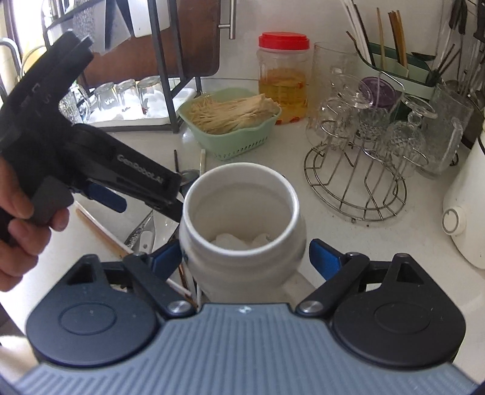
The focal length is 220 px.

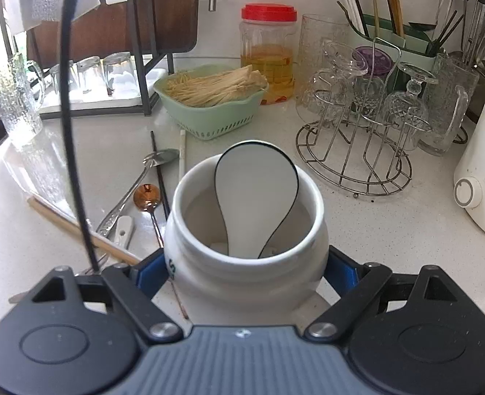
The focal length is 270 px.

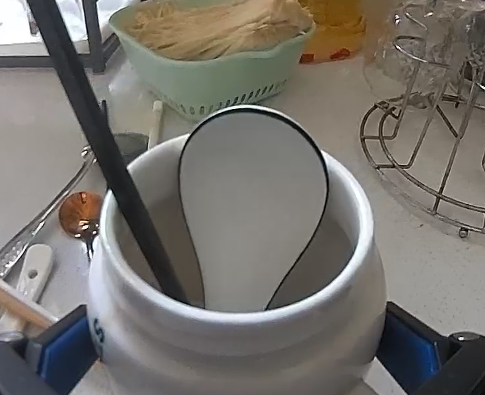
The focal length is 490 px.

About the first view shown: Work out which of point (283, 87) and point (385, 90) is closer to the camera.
Should be point (385, 90).

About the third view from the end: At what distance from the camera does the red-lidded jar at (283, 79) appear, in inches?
Close to 14.2 inches.

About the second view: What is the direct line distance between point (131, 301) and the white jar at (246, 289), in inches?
Roughly 1.6 inches in a straight line.

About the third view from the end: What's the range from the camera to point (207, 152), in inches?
Roughly 13.9 inches from the viewpoint.

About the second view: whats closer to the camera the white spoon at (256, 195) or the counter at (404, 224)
The white spoon is closest.

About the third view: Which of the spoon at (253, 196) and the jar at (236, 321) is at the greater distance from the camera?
I think the spoon.

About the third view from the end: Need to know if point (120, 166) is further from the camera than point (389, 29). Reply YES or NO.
NO.

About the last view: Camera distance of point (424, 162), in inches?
13.0 inches or so.

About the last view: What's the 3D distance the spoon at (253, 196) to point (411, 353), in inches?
Looks like 2.1 inches.

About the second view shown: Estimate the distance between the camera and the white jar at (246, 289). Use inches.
Depth: 3.6 inches.

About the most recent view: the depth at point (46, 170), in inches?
Point (46, 170) sits about 12.7 inches away.

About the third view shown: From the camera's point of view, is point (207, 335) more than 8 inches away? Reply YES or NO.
NO.

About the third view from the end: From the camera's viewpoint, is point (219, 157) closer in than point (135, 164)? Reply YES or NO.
NO.

